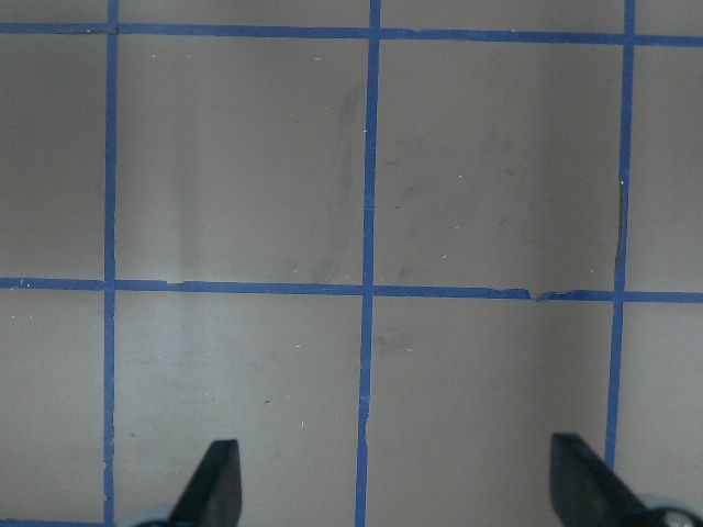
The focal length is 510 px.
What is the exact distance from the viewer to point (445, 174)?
474 millimetres

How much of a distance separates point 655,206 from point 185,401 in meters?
0.479

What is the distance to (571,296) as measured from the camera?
480 mm

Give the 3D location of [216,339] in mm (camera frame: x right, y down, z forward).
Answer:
(-129, 71, 483)

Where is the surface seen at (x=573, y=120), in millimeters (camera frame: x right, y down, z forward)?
(204, -134, 470)

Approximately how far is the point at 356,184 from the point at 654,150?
0.278 metres

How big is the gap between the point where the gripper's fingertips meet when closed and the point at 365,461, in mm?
353

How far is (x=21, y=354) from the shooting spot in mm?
485

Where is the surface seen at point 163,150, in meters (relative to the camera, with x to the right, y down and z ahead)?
(-0.176, -0.106, 0.472)

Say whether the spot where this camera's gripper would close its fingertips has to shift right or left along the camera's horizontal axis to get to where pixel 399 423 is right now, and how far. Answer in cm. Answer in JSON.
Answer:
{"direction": "right", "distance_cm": 3.2}

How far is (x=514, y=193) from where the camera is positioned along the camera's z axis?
0.474 metres

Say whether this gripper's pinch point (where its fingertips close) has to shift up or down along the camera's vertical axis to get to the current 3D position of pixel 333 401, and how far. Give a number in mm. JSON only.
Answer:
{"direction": "down", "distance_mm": 72}

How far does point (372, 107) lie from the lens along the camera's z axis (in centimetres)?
47.0

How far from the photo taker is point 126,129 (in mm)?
471

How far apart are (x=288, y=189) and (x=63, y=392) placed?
0.291m

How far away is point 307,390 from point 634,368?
1.022 feet

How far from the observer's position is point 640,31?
465 mm

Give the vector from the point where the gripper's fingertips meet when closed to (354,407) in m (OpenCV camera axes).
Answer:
(-0.011, 0.078, 0.325)

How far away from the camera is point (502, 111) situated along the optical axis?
1.542 ft

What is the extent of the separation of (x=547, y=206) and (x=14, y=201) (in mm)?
498

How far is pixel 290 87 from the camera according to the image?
469 millimetres

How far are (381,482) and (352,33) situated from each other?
0.423m
